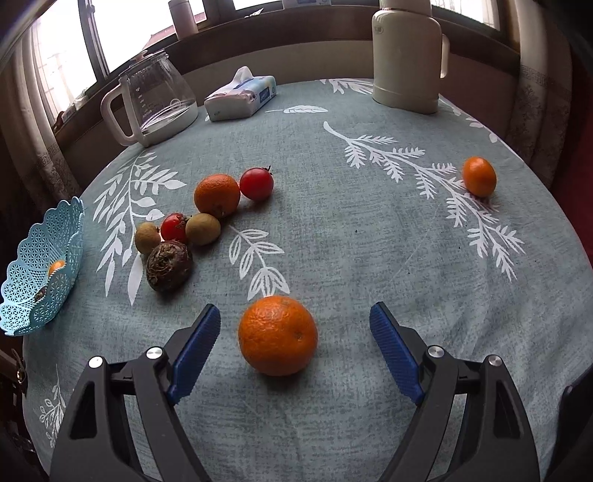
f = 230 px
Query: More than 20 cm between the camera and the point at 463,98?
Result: yes
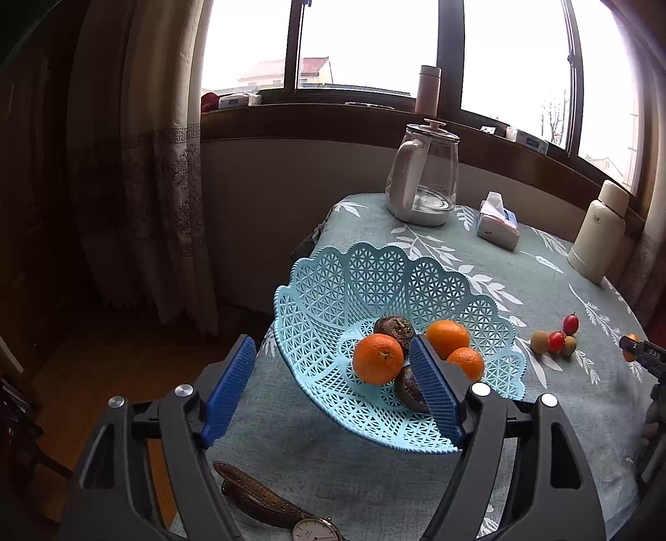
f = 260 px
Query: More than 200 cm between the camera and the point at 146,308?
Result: no
